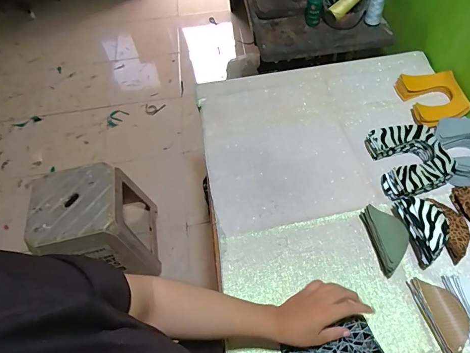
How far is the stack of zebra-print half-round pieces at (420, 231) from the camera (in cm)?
61.0
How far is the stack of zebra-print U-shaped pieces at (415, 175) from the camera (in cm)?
70.1
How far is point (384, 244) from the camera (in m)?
0.587
